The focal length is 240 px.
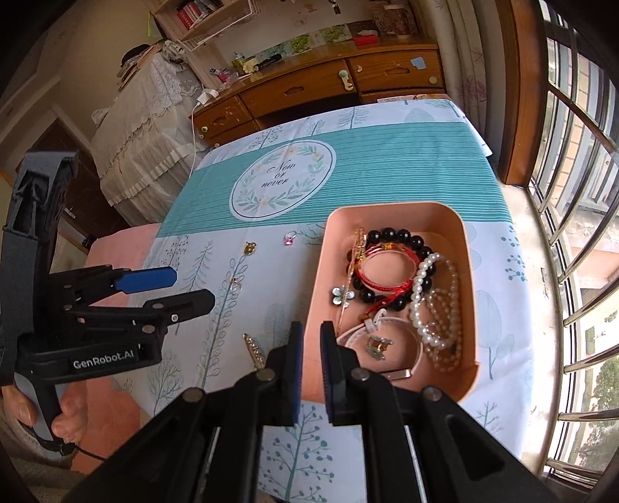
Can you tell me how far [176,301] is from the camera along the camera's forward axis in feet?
0.439

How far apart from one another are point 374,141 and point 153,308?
378 mm

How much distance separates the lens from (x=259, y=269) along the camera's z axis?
0.294m

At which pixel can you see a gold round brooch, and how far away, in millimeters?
(250, 248), 314 millimeters

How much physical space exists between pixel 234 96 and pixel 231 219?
2.744ft

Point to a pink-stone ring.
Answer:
(290,237)

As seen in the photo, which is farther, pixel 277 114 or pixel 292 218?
pixel 277 114

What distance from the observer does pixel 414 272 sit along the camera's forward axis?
194 millimetres

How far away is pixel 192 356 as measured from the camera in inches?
10.54

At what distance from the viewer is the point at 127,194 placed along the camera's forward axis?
1416mm

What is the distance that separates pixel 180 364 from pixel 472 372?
1.083 feet

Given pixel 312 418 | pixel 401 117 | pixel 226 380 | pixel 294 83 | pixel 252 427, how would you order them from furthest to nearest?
pixel 294 83 → pixel 401 117 → pixel 226 380 → pixel 312 418 → pixel 252 427

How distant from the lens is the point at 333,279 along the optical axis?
22.5 centimetres

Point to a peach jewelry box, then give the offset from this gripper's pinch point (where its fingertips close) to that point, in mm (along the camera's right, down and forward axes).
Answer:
(399, 220), offset (88, -83, 94)

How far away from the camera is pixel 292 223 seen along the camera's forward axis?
0.312 m

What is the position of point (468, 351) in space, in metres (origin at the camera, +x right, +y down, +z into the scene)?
(0.117, 0.063, 0.139)

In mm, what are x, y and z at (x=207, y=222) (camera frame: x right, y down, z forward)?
(-189, -82, 402)

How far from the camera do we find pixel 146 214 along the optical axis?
1605mm

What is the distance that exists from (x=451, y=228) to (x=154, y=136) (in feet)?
4.823

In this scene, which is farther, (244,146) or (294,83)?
(294,83)

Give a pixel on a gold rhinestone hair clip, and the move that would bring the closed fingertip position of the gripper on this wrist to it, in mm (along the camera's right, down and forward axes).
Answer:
[254,350], offset (-61, 53, 108)
